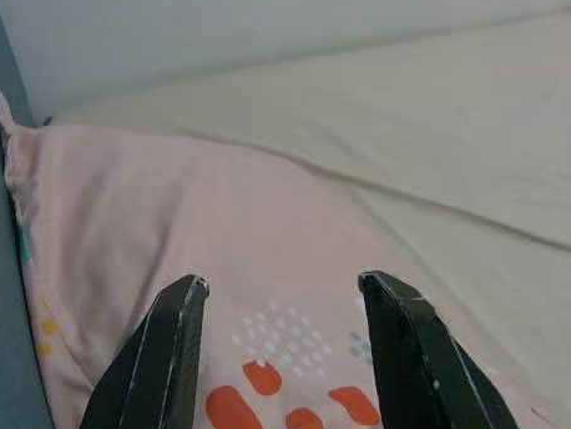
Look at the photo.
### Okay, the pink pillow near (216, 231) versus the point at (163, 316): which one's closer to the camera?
the point at (163, 316)

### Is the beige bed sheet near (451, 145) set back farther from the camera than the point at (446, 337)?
yes

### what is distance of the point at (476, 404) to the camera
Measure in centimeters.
7.5 cm

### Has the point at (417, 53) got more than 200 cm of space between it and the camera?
no

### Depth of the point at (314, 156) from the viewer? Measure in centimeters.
75.4 cm

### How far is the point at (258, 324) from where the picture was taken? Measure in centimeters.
35.0 cm

